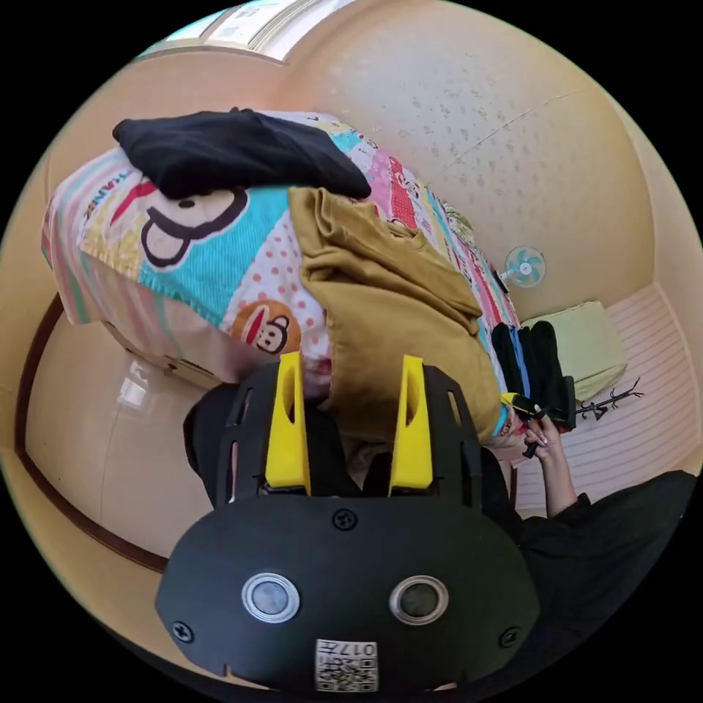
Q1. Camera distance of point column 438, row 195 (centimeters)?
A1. 128.1

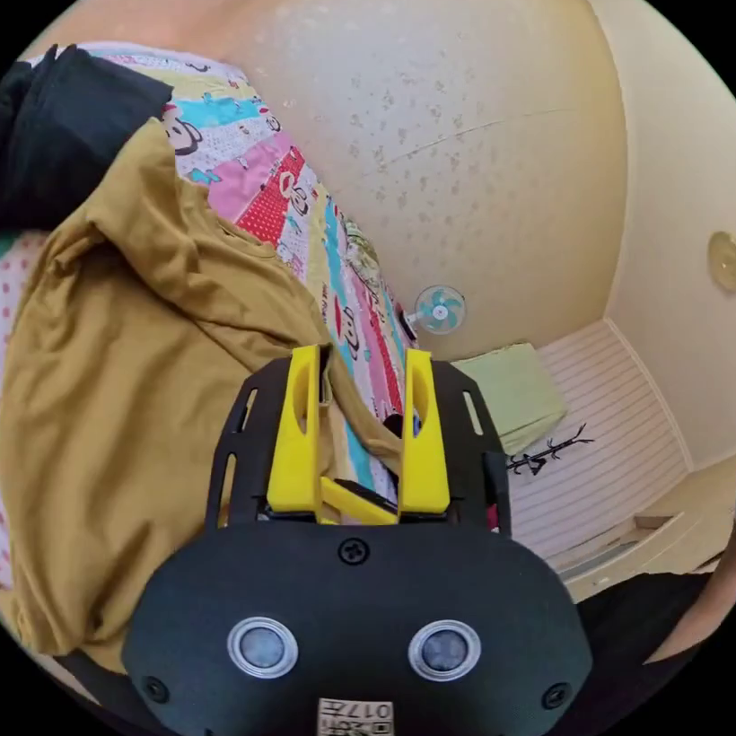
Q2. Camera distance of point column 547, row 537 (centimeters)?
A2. 193.9

